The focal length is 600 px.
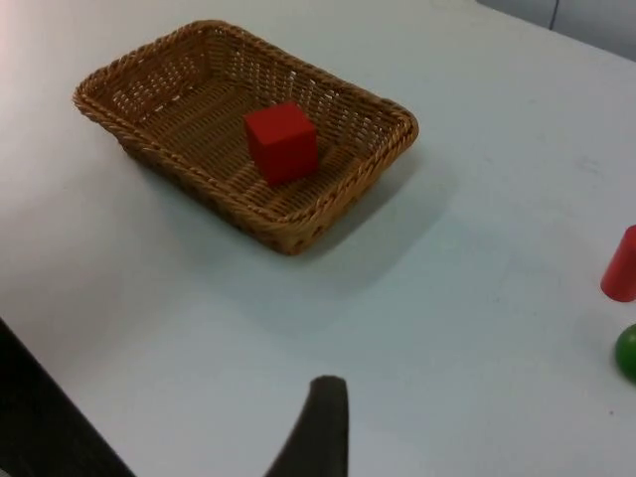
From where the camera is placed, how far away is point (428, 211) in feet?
1.788

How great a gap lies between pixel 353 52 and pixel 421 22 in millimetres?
109

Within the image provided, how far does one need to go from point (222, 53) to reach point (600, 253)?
429 millimetres

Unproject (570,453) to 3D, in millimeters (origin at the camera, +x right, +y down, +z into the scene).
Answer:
(164, 128, 395)

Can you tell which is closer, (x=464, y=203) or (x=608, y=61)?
(x=464, y=203)

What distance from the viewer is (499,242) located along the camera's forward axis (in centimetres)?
51.8

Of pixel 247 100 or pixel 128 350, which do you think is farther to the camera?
pixel 247 100

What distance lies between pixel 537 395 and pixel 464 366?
51 millimetres

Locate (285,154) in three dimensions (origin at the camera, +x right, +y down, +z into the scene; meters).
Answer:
(-0.027, -0.088, 0.525)

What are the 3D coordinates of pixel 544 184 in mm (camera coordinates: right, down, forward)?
(210, -66, 565)

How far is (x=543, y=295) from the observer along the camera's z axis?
1.574 feet

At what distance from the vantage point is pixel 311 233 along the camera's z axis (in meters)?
0.492

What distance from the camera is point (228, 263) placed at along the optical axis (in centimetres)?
50.9

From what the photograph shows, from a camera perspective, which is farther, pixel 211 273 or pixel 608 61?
pixel 608 61

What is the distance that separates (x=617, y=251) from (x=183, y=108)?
439mm

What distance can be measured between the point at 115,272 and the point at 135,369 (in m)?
0.098

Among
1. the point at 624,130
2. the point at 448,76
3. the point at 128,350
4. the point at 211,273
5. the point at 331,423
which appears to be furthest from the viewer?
the point at 448,76

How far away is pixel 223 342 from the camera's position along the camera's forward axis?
1.503 feet

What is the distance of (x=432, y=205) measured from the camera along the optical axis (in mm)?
549

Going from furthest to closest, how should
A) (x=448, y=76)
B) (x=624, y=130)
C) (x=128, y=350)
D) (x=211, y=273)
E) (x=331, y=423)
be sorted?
(x=448, y=76)
(x=624, y=130)
(x=211, y=273)
(x=128, y=350)
(x=331, y=423)

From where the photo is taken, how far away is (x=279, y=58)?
607 millimetres

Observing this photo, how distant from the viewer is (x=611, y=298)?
0.476 metres

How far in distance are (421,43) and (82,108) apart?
0.400 metres
